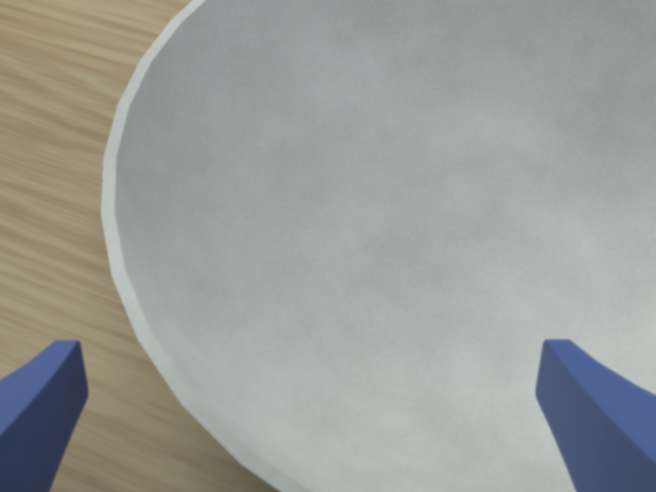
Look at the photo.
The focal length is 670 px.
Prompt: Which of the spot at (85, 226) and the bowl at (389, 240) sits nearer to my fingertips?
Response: the bowl

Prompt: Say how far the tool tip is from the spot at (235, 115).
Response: about 10 cm

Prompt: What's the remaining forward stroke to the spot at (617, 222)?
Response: about 8 cm

